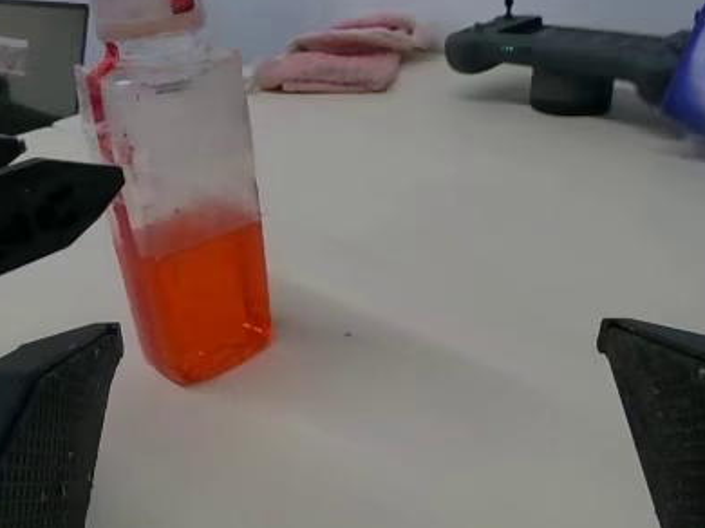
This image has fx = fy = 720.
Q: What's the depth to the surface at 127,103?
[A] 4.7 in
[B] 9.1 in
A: B
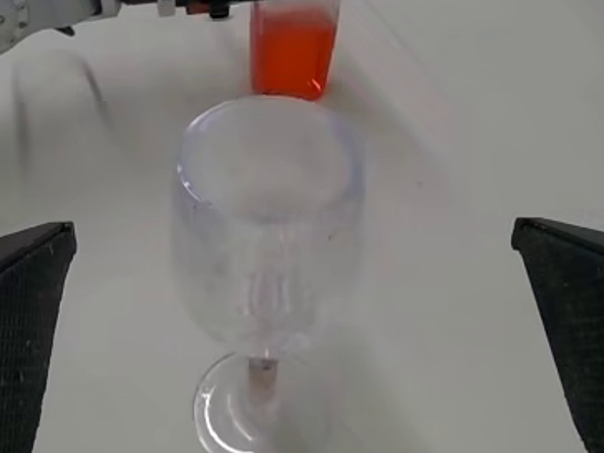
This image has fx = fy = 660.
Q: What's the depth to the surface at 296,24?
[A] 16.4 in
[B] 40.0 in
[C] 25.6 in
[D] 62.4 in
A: A
